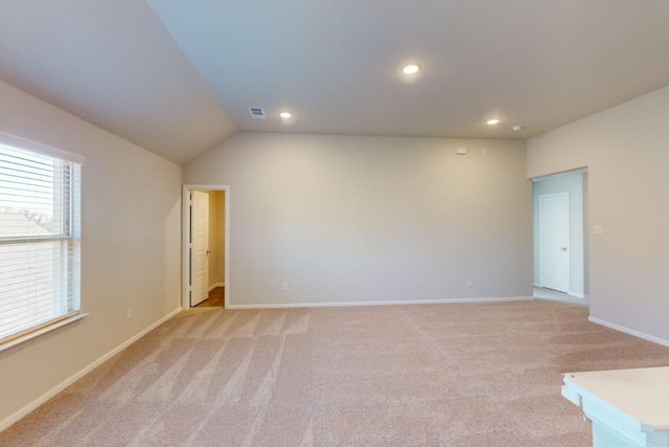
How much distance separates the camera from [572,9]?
1.94m

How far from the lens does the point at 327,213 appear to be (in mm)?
4590

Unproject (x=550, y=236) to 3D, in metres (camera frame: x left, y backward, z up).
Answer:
(-4.62, -5.87, -0.27)

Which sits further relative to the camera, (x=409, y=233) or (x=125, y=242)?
(x=409, y=233)

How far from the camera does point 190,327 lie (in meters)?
3.68

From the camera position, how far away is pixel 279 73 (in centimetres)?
274

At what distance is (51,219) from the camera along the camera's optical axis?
7.59ft

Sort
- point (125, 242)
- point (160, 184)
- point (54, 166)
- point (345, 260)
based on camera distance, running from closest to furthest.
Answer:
point (54, 166) → point (125, 242) → point (160, 184) → point (345, 260)

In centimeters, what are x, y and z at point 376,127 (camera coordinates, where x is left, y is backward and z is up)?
(-66, -428, 150)

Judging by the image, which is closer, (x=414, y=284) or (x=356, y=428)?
(x=356, y=428)

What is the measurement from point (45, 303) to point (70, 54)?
6.29 ft

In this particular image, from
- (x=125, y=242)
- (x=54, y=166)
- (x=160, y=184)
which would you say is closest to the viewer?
(x=54, y=166)

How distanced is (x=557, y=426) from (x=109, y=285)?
404cm

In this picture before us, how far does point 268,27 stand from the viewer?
6.90ft

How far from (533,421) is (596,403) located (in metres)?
1.70

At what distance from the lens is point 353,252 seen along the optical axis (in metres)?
4.62

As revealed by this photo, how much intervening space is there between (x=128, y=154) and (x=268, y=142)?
76.1 inches

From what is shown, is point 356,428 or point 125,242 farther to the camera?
point 125,242

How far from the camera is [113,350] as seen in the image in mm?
2889

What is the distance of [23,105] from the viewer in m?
2.00

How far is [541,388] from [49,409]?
3.80m

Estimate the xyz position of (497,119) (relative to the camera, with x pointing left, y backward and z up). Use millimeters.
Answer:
(-2363, -3988, 1504)

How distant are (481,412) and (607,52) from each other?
3.21m
